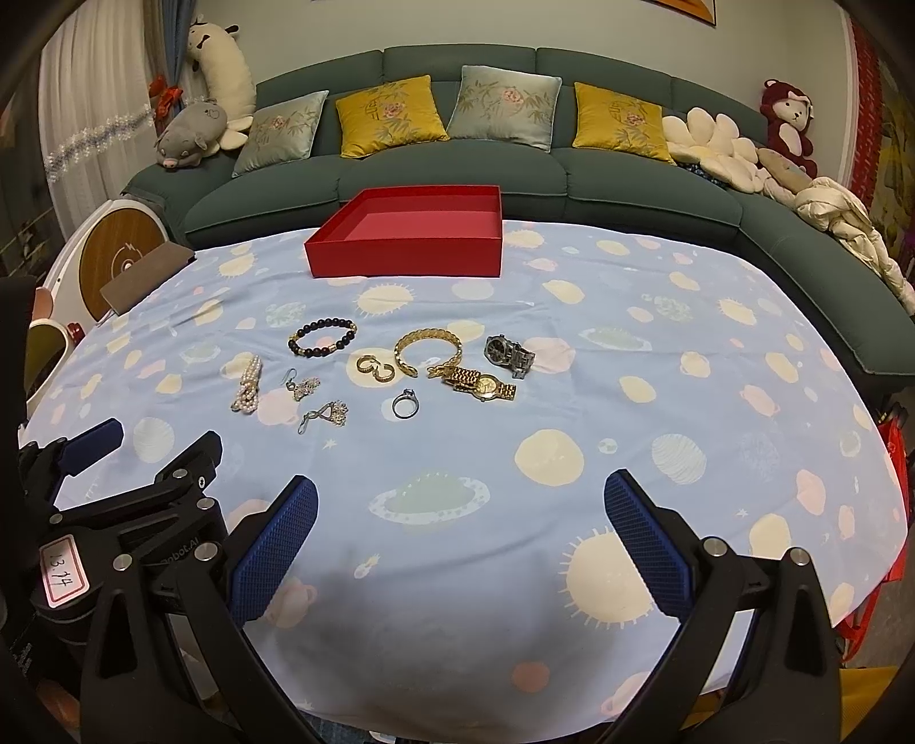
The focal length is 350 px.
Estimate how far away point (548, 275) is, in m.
0.402
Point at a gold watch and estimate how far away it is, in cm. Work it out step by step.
Pixel: (481, 386)
Edges: (445, 374), (513, 397)
Size in pixels = √((513 − 445)² + (397 − 374)²) = 72 px
Real size ≈ 5.8 cm
Distance = focal length × real size / size in pixels = 350 × 5.8 / 72 = 28.2 cm
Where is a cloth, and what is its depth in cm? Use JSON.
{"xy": [462, 592], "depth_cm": 16.8}
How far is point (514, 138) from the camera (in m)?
1.131
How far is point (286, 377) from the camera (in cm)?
29.4
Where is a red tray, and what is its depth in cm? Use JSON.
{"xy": [350, 244], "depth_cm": 38.4}
